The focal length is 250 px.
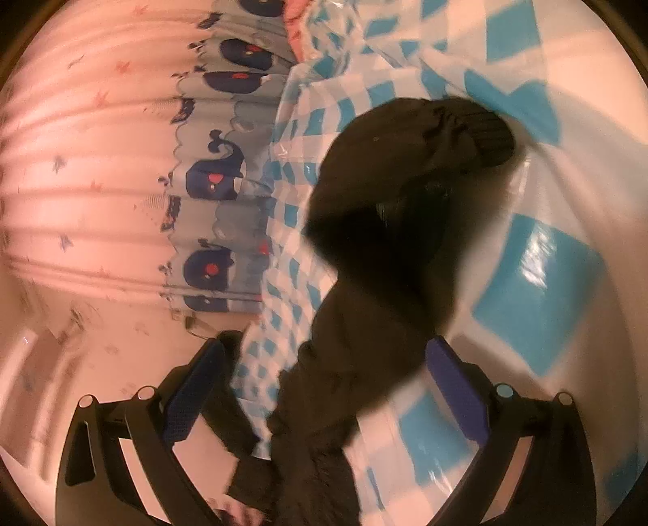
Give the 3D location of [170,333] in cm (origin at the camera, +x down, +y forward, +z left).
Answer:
(37.7, 126.7, 93.1)

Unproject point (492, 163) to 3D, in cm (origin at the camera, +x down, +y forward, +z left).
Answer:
(-5.7, 10.1, -8.9)

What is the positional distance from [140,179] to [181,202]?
0.213 meters

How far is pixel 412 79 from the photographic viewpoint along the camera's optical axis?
168 millimetres

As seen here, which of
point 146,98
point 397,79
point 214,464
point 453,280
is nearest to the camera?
point 453,280

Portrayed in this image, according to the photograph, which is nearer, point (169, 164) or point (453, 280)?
point (453, 280)

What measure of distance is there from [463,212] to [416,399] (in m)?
0.130

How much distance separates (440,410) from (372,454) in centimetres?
11.2

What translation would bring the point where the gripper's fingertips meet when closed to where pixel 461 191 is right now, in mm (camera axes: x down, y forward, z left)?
(-86, 6, -85)

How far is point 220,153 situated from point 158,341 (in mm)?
1226

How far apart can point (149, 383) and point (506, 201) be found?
161.1 centimetres

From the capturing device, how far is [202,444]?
86.9cm

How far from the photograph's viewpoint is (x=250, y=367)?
876 millimetres

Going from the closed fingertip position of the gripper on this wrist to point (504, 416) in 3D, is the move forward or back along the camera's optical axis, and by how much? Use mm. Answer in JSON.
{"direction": "back", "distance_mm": 78}

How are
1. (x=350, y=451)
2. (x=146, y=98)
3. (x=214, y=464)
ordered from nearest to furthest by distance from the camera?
(x=350, y=451) < (x=146, y=98) < (x=214, y=464)

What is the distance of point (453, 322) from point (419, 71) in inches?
8.08

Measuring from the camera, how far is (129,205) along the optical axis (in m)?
0.783

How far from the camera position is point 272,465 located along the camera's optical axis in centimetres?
55.9

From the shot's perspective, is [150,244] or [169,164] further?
[150,244]

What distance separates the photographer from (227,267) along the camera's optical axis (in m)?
1.026

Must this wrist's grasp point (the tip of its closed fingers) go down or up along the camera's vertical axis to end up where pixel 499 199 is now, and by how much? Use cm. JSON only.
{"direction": "up", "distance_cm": 7.4}

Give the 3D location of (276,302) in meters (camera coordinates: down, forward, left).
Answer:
(0.090, 0.711, 0.139)

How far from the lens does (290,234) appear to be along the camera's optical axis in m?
0.592

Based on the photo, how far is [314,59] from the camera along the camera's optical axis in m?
0.421

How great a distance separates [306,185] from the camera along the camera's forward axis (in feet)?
1.716

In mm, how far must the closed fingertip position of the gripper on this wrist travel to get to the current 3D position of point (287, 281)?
487

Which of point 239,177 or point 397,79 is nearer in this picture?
point 397,79
